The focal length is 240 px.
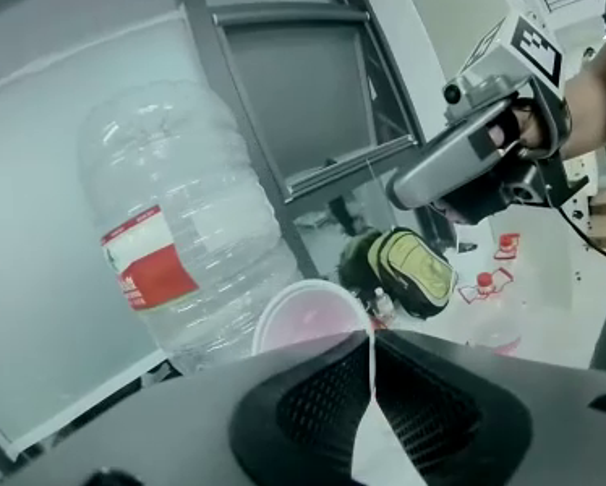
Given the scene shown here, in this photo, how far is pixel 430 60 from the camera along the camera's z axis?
89.0cm

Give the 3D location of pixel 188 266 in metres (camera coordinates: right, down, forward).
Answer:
(-0.124, 0.027, 0.268)

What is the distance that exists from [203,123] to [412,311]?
1011mm

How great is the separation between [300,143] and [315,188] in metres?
0.26

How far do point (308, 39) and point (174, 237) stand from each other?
4.041 feet

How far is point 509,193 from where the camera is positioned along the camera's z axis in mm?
159

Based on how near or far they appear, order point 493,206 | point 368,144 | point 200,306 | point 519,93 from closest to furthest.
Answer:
point 519,93 < point 493,206 < point 200,306 < point 368,144

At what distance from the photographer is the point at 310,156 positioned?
3.604 feet

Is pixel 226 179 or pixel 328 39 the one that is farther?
pixel 328 39

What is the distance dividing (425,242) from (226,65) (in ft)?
3.74

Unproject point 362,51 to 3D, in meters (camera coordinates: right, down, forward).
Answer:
(0.281, -1.077, 1.105)

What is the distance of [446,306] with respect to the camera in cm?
97.3

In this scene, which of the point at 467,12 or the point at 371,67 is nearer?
the point at 467,12

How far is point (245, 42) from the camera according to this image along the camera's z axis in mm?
877

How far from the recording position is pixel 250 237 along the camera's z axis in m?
0.33

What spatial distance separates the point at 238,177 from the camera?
1.089 ft

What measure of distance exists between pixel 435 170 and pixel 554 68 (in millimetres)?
135

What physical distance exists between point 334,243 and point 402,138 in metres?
0.67

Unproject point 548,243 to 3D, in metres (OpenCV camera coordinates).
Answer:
(1.185, 0.039, 0.829)

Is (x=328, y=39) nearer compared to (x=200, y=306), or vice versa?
(x=200, y=306)

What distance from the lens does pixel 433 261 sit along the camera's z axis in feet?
3.37

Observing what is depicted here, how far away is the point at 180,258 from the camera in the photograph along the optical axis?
26.2cm

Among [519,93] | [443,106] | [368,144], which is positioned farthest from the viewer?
[368,144]
